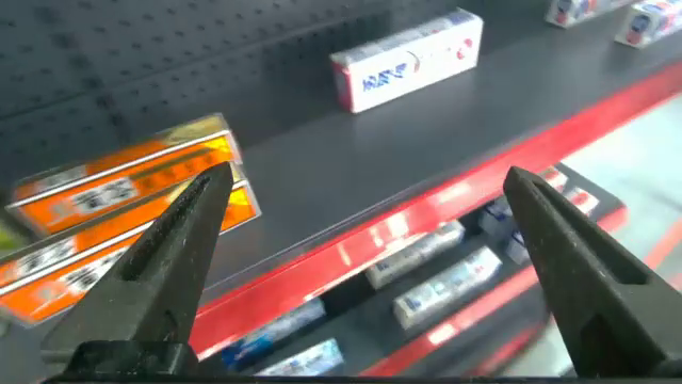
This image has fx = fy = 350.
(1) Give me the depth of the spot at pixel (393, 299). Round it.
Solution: Looks like 69 centimeters.
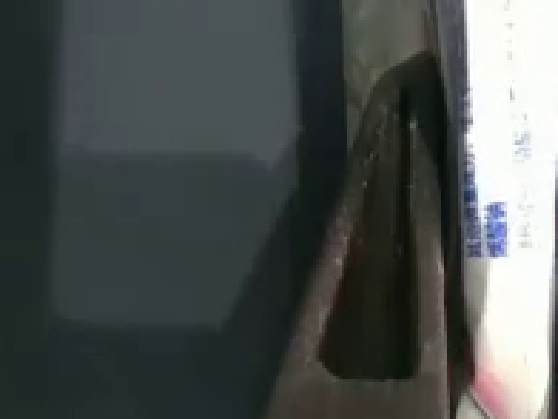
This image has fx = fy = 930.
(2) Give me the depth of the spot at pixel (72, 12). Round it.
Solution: Looks like 17 centimeters.
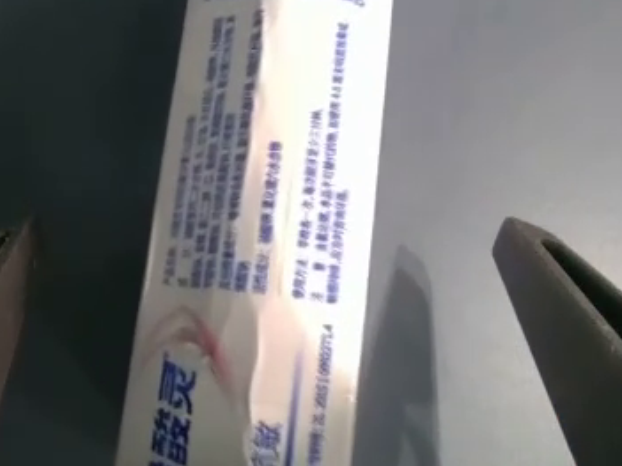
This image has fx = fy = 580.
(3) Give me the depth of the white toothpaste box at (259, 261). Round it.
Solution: Looks like 10 centimeters.
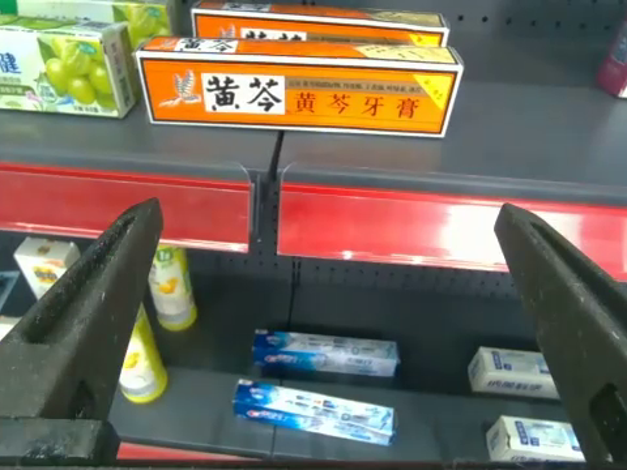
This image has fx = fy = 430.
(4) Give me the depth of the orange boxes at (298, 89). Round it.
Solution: Looks like 25 centimeters.
